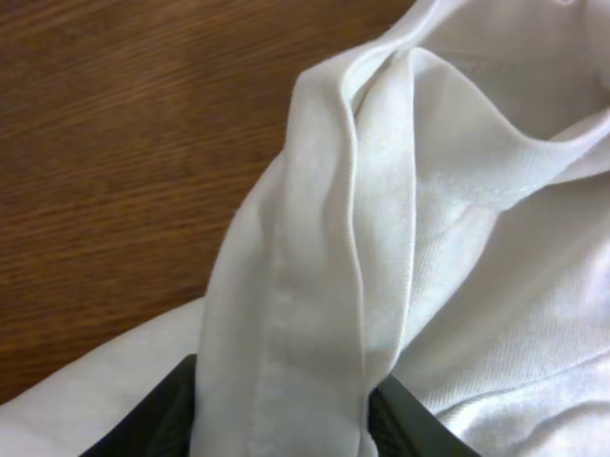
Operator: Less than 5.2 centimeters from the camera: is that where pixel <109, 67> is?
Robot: no
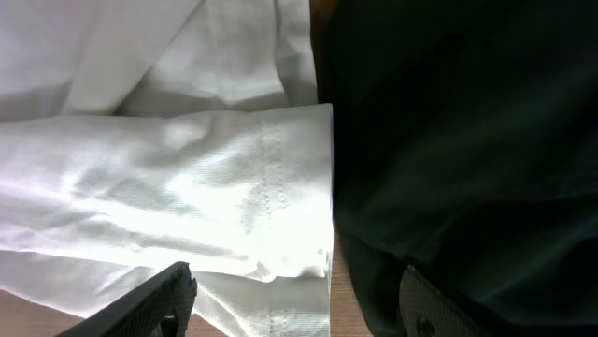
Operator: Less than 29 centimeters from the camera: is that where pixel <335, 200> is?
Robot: yes
